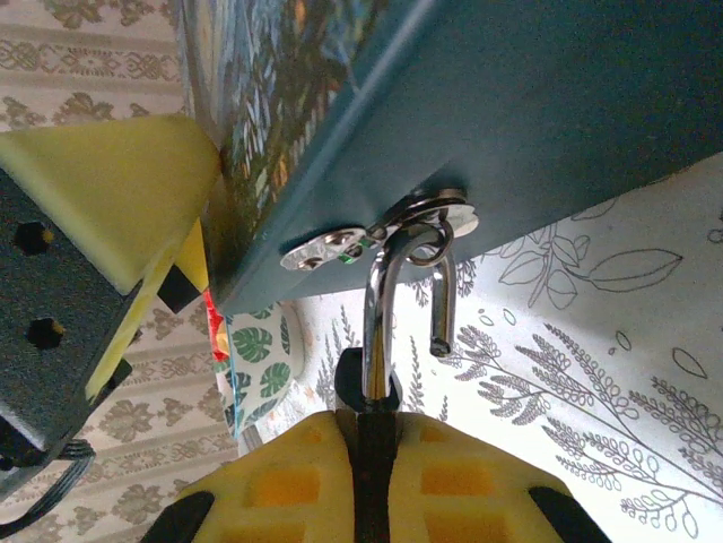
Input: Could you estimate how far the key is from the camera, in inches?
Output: not in this picture
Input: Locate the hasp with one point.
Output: [339, 247]
